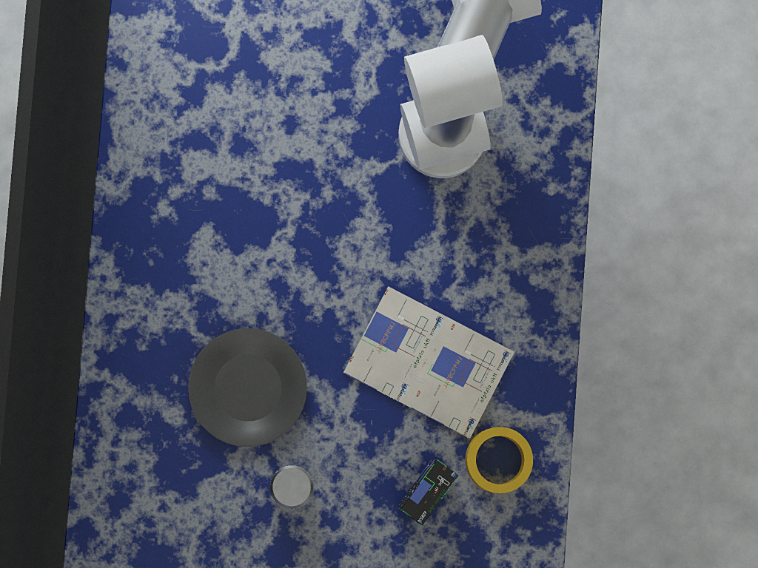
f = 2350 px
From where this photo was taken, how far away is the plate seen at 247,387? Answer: Approx. 3.72 metres.
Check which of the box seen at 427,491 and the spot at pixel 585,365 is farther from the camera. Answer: The spot at pixel 585,365.
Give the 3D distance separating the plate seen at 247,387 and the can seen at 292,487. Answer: Approx. 0.21 metres.
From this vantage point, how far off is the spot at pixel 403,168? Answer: Approx. 3.75 metres.
